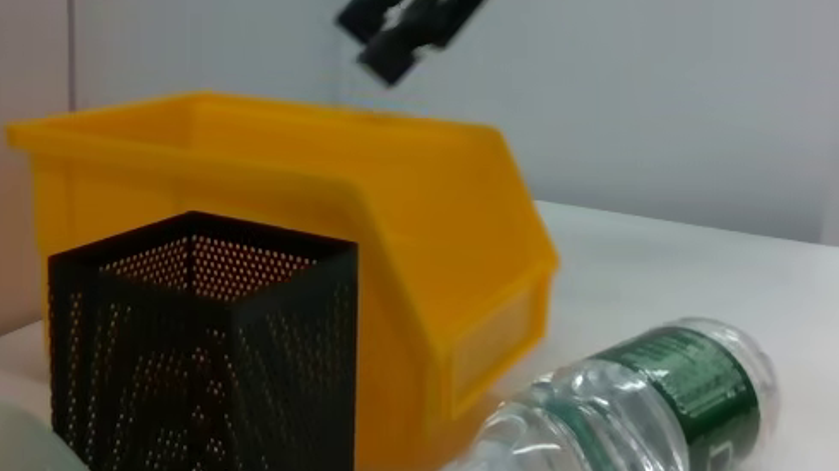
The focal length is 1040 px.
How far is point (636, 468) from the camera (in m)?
0.35
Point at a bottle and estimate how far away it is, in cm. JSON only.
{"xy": [610, 441], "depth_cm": 34.8}
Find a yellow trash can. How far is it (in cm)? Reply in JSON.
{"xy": [430, 196], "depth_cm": 50.2}
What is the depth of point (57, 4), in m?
0.56
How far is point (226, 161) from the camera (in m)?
0.41
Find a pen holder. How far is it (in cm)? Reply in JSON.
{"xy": [202, 329], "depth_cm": 28.6}
